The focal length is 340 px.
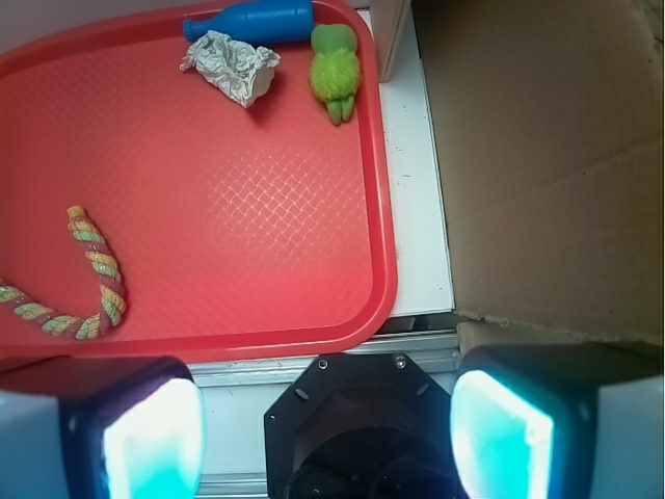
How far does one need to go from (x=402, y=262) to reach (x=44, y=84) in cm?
38.3

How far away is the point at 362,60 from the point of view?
0.285 metres

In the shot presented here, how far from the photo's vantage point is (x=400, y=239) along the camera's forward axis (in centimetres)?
29.4

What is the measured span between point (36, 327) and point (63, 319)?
0.036m

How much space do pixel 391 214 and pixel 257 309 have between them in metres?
0.136

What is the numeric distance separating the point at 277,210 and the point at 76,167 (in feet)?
0.625

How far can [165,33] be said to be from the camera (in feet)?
0.994

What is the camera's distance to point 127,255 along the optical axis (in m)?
0.291

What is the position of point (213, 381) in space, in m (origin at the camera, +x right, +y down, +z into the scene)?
(-0.087, 0.107, 0.287)

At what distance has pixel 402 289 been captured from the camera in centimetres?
29.0

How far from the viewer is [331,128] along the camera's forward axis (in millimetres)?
296

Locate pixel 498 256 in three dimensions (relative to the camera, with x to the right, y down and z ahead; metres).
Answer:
(0.112, 0.001, 0.207)

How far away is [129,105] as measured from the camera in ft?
0.992

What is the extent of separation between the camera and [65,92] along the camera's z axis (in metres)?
0.306

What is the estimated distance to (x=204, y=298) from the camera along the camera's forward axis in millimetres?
289

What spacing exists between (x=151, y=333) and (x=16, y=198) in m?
0.186

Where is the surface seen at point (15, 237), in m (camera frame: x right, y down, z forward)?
(-0.278, -0.016, 0.295)

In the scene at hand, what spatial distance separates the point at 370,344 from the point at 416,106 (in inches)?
8.35
